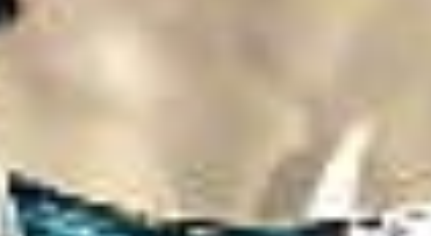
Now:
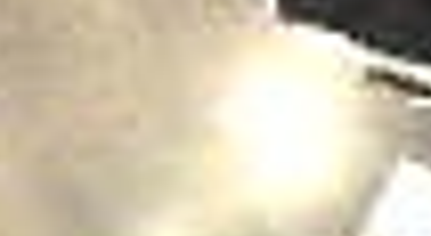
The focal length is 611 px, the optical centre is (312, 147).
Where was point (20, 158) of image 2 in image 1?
[209, 2]
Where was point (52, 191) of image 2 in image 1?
[218, 10]
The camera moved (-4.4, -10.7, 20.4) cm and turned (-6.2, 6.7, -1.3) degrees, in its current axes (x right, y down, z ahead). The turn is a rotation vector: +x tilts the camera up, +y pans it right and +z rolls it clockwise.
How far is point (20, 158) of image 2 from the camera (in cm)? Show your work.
Match in image 1: (209, 2)
Lens distortion: too large to triangulate
Depth ≈ 7.6 cm
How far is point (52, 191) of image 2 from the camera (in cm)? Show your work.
Match in image 1: (218, 10)
Lens distortion: too large to triangulate
Depth ≈ 7.8 cm
